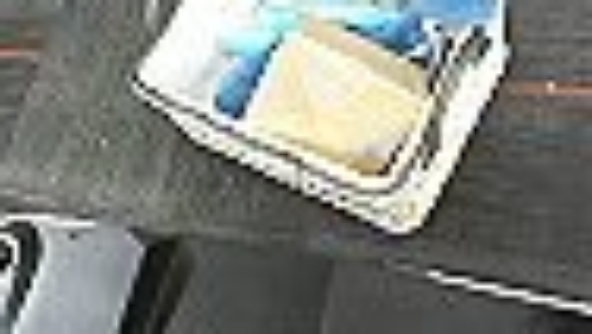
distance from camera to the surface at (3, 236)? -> 56.5 cm
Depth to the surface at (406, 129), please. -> 60.3 cm
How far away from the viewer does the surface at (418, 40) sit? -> 64.0 cm
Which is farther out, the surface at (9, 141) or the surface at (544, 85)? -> the surface at (9, 141)
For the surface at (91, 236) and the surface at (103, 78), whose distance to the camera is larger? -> the surface at (103, 78)
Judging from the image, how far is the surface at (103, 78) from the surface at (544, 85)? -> 70.0 cm
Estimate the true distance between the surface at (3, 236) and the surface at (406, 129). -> 45.0 cm
